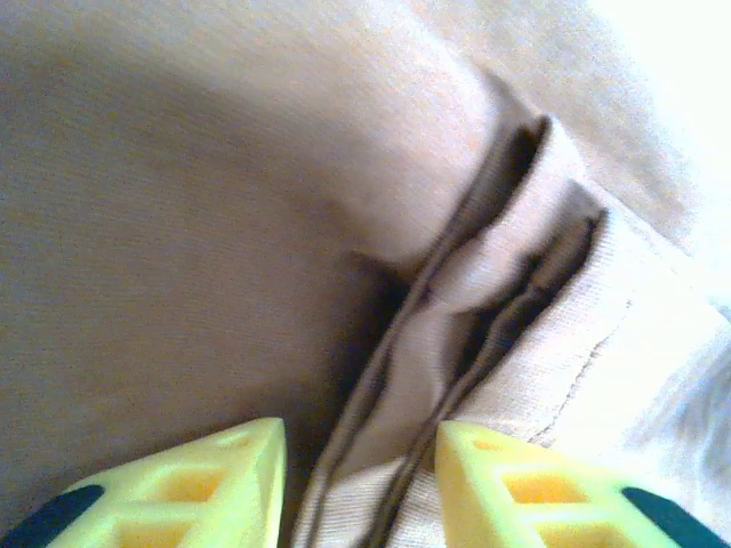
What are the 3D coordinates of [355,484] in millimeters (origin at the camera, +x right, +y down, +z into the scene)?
(0, 42, 92)

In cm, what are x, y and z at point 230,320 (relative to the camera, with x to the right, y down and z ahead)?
(-2.6, 0.9, 9.3)

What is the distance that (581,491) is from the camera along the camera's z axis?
0.07 m

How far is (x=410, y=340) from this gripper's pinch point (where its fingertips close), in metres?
0.02

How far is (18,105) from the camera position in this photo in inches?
2.81

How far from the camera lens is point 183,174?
0.09 meters

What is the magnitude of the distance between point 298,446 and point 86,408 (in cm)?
4.2

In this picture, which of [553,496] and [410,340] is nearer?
[553,496]

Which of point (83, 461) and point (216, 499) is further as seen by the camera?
point (83, 461)

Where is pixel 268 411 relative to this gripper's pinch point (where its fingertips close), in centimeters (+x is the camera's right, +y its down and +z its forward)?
(-2.0, -0.6, 0.2)

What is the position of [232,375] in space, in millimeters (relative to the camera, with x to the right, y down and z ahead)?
(-26, 20, 93)

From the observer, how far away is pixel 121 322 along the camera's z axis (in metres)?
0.08

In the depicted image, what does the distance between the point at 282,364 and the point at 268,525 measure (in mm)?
30

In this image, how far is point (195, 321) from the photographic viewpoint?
0.09 meters

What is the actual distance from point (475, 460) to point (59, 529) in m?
0.06

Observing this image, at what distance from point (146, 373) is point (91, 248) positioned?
1.02 inches

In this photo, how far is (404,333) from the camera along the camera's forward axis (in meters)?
0.10

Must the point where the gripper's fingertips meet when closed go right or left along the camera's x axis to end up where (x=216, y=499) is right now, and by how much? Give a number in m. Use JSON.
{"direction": "left", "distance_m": 0.020}

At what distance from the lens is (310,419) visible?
97 mm

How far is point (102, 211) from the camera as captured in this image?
3.16 inches

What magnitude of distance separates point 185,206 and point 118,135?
1.7 cm

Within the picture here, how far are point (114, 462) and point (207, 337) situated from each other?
0.094ft

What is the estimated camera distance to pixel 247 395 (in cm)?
9.4
